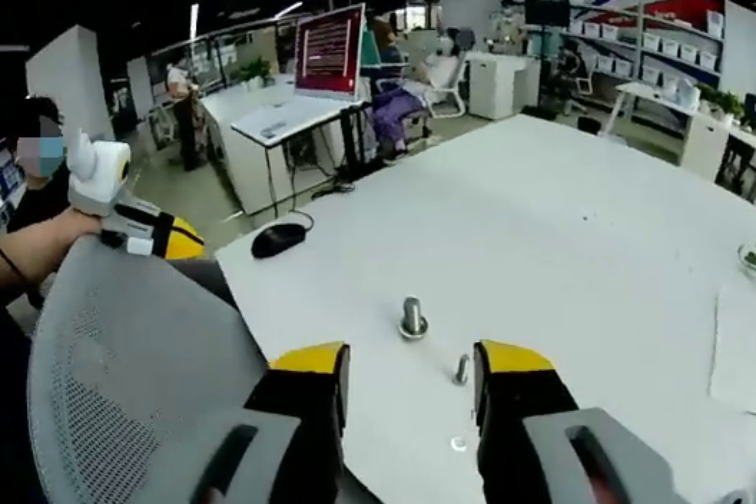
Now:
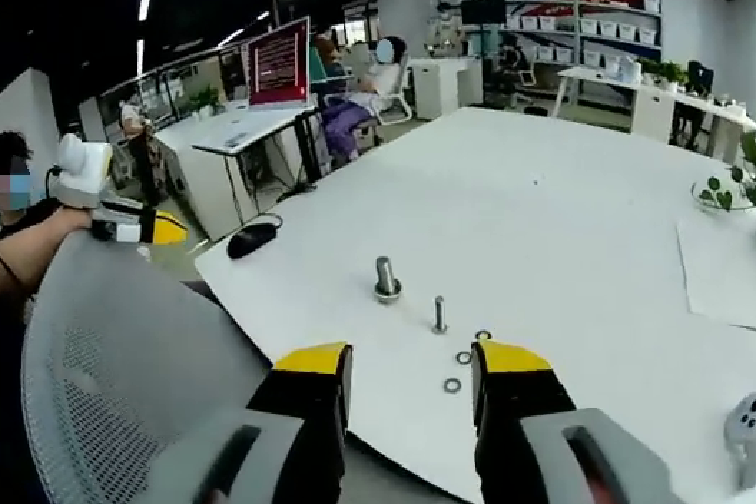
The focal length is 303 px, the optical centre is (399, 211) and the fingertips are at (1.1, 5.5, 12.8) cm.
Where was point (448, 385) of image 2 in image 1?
[457, 443]
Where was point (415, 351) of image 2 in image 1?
[432, 400]
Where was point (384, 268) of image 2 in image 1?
[412, 308]
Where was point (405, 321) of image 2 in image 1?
[425, 363]
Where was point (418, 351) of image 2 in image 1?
[435, 401]
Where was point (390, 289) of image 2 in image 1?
[415, 328]
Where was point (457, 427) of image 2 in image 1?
[461, 483]
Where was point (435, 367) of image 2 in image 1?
[450, 420]
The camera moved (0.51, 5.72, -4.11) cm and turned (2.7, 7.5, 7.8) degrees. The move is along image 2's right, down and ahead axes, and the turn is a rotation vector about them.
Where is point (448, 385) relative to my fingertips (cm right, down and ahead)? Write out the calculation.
Same point in image 1: (457, 443)
Lens distortion: too large to triangulate
Depth ≈ 28.4 cm
Right of the camera ≈ 5.2 cm
Down from the camera ≈ 18.8 cm
Offset = (right, down, depth) − fingertips = (5.2, 18.8, 28.4) − (1.1, 5.5, 12.8) = (4.1, 13.3, 15.6) cm
Between the fingers? no
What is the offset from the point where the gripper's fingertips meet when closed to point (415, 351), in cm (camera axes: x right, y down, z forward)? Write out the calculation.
Same point in image 1: (432, 400)
Lens distortion: too large to triangulate
Depth ≈ 32.8 cm
Right of the camera ≈ 1.9 cm
Down from the camera ≈ 16.5 cm
Offset = (right, down, depth) − fingertips = (1.9, 16.5, 32.8) − (1.1, 5.5, 12.8) = (0.8, 11.0, 20.0) cm
Between the fingers? no
